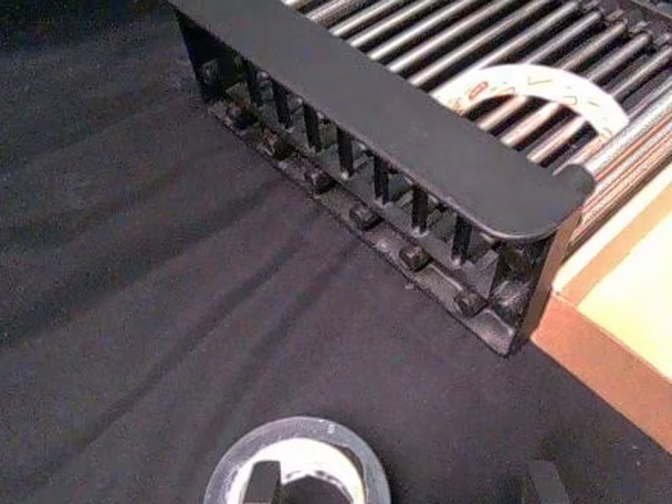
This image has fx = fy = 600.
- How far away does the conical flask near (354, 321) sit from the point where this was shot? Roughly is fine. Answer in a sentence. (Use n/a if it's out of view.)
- n/a
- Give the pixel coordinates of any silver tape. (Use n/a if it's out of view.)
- (300, 432)
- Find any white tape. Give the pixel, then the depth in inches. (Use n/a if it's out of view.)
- (562, 95), 12 in
